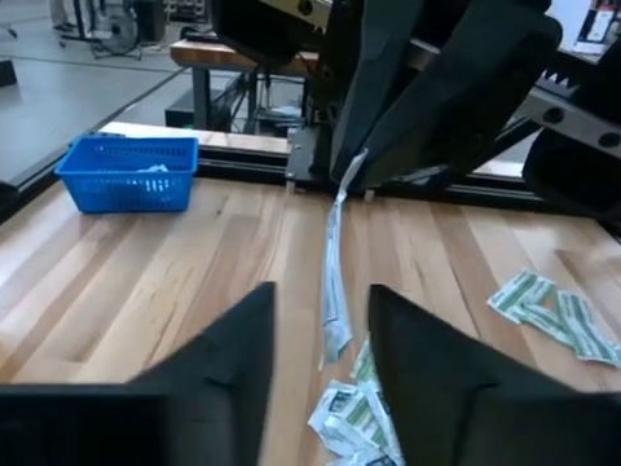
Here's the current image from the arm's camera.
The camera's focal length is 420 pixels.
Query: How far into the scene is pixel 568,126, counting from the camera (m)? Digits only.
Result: 0.15
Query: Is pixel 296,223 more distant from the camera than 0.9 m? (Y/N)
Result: N
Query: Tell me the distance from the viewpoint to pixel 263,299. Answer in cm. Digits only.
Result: 9
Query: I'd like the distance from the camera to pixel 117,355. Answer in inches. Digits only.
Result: 12
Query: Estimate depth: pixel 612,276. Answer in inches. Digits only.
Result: 19
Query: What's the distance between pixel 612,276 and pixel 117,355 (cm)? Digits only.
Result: 51
